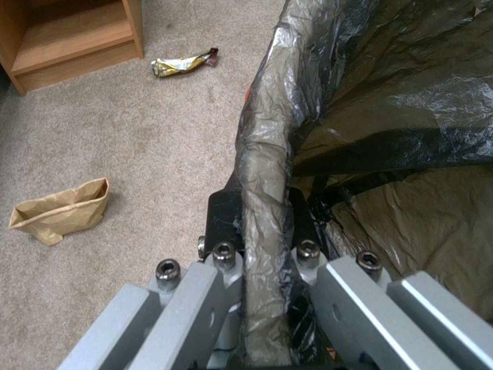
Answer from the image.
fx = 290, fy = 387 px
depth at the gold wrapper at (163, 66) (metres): 0.919
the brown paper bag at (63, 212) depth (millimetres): 642
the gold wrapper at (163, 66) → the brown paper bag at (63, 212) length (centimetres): 44.4
